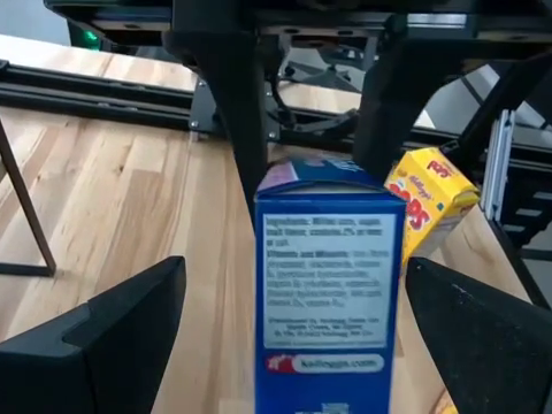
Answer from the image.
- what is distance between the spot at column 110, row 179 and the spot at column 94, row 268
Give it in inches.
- The distance is about 4.9 inches.
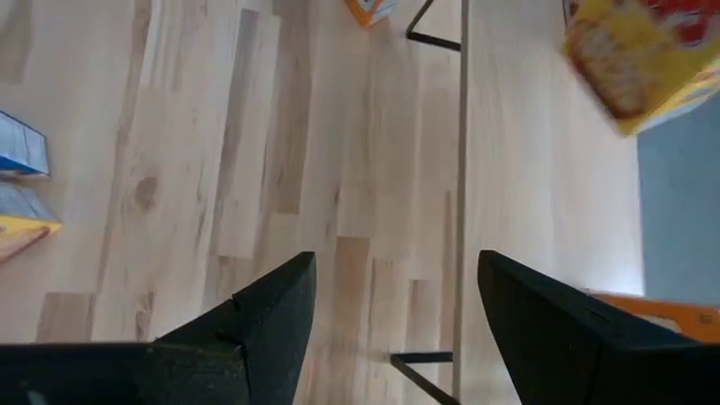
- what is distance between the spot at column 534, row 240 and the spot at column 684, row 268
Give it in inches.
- The distance is about 78.3 inches.
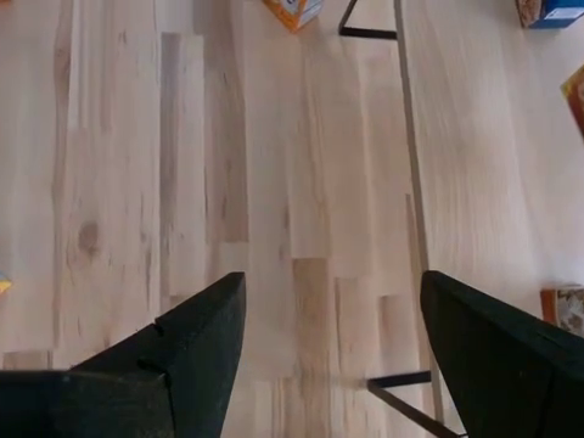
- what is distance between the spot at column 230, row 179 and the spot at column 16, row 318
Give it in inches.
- The distance is about 9.2 inches.
